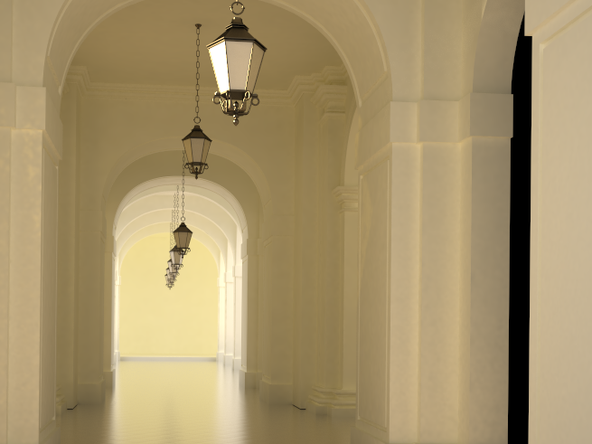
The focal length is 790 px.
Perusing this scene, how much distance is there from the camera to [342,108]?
1561cm

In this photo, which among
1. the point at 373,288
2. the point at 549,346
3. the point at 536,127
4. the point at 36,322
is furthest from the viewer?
the point at 373,288

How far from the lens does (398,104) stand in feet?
28.2

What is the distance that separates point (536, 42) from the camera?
548 cm

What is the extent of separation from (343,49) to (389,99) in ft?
4.70

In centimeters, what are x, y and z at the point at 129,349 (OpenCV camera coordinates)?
(-897, 684, 4179)

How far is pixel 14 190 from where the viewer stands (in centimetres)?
782

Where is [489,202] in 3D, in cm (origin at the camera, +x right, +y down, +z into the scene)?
(194, -18, 825)

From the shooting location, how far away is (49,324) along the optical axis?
8381mm

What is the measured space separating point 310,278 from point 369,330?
22.2 ft

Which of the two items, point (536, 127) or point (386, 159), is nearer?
point (536, 127)

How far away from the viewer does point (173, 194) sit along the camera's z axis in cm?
3000

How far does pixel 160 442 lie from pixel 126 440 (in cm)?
51

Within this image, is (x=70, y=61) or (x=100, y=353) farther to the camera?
(x=100, y=353)

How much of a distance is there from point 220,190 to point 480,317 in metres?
14.6

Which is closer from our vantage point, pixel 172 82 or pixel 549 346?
pixel 549 346

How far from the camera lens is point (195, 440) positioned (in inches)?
428

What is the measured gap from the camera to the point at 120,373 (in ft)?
85.4

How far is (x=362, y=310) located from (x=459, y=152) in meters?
2.15

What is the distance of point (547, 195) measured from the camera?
5189 millimetres

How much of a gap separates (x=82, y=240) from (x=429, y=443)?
1009 cm

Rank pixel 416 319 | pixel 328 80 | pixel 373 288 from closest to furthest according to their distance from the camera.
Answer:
pixel 416 319, pixel 373 288, pixel 328 80

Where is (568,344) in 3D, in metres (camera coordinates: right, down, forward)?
(1.62, 0.73, 4.80)
